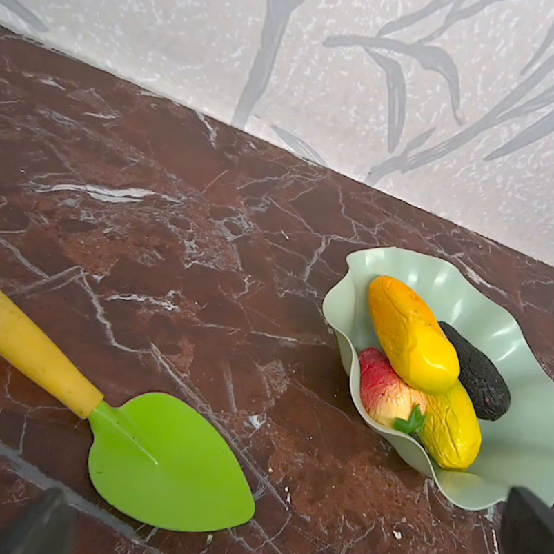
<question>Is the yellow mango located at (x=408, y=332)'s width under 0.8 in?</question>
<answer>No.</answer>
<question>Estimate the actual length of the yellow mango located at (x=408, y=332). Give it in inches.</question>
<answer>Around 4.4 in.</answer>
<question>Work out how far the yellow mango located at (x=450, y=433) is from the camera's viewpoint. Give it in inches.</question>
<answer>Around 14.3 in.</answer>
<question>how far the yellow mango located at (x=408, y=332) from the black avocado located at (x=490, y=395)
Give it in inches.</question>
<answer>Around 4.5 in.</answer>
